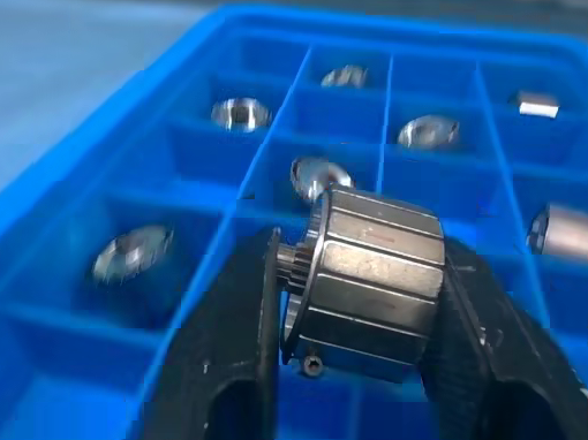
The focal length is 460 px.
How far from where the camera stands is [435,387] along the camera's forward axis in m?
0.074

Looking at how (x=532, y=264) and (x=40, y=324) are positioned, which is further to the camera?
(x=532, y=264)

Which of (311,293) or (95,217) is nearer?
(311,293)

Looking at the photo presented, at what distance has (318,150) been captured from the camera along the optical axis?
192 mm

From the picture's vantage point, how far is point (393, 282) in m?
0.076

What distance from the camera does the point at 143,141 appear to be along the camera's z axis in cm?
18.1

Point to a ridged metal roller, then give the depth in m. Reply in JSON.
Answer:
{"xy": [368, 283], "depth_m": 0.076}

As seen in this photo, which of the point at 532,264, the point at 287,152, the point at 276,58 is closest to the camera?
the point at 532,264

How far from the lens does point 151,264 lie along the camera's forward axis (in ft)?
0.481

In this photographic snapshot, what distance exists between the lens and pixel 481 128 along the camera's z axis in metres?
0.218

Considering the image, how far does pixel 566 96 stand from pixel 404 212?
20.6 cm

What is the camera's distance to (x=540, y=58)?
9.47 inches

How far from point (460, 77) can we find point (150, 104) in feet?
0.550

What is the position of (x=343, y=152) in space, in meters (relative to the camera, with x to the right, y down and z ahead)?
(0.021, -0.029, 0.191)

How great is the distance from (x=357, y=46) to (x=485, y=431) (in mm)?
226

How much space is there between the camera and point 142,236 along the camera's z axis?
0.512ft

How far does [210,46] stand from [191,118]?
0.155 ft

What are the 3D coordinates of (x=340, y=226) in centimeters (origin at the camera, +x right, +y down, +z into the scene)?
(0.8, 0.1, 8.2)
